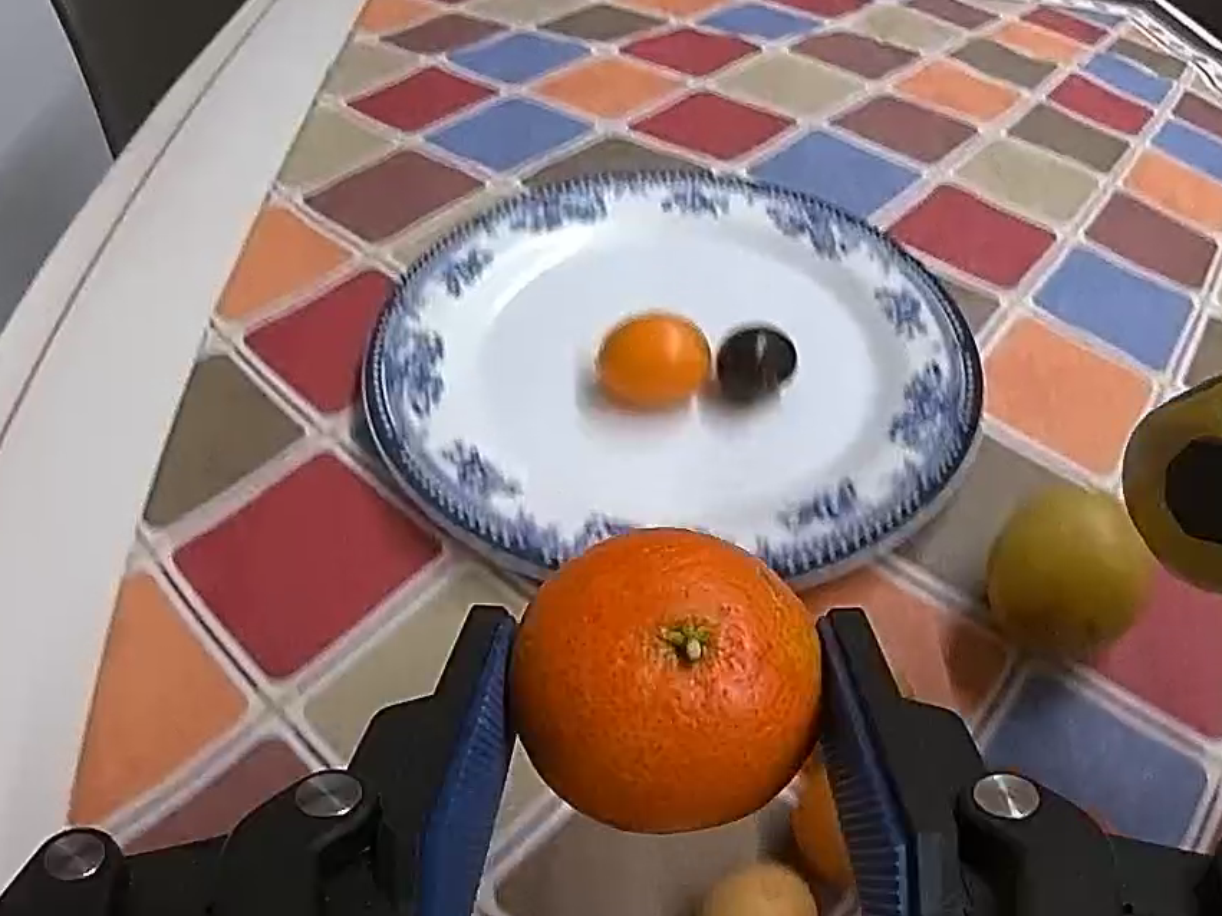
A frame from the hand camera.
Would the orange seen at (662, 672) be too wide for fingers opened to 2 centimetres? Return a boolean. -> True
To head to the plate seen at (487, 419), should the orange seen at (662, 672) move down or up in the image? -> Up.
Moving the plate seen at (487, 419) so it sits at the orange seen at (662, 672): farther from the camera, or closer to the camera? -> Closer.
